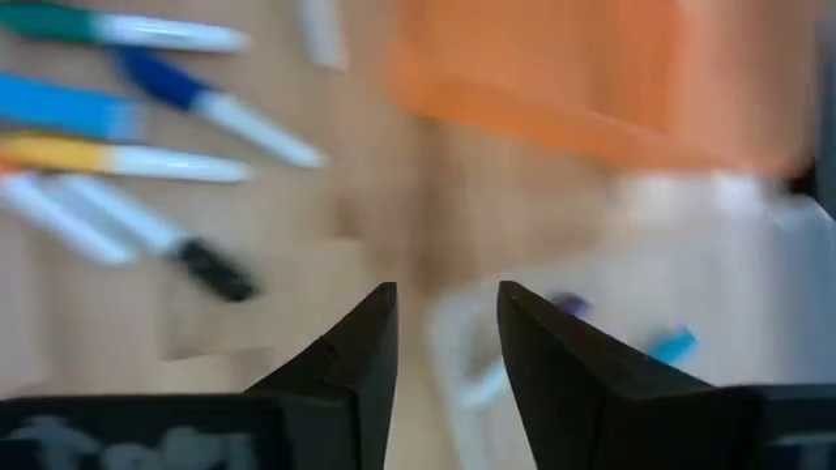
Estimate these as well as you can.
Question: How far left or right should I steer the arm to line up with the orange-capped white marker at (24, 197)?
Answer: left 161 mm

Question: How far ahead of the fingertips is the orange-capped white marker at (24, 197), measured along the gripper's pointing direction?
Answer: around 59 mm

